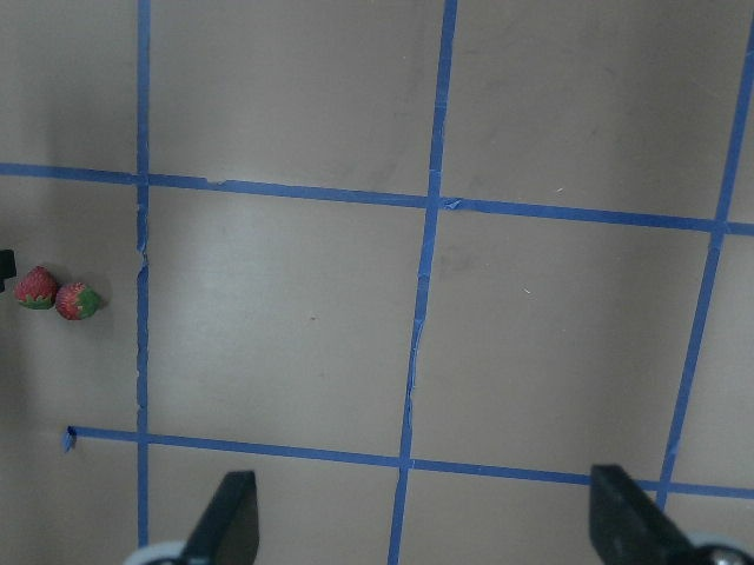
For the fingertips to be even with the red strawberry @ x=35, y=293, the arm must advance 30 cm.
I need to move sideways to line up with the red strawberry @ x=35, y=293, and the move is 30 cm left.
